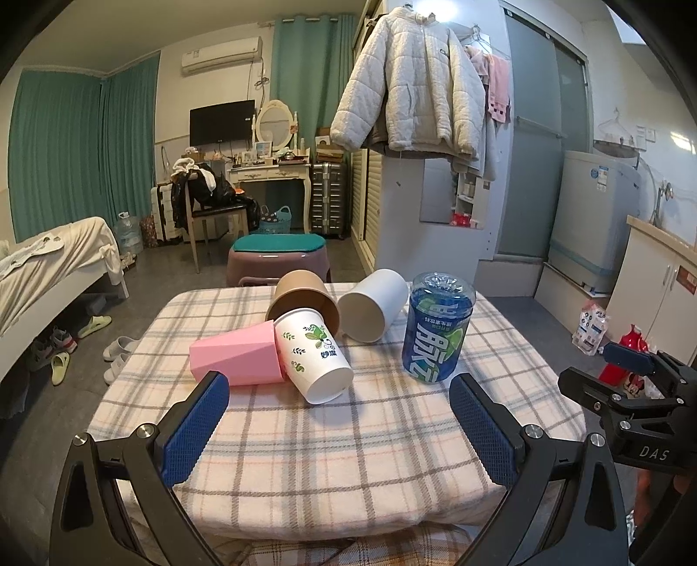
**The plain white cup near (369, 309) less wide than 20 cm? Reply YES or NO.**
YES

**If I drew a straight line from the brown cup near (299, 289) to the plain white cup near (369, 309), how long would it be? Use centimeters. Leave out the unit.**
8.8

**Between the plain white cup near (369, 309) and the teal cushion near (255, 242), which is further from where the shot was taken?**
teal cushion

**How far does the camera sit from the brown cup near (299, 289)? Use centimeters. Leave out the unit.**
29.3

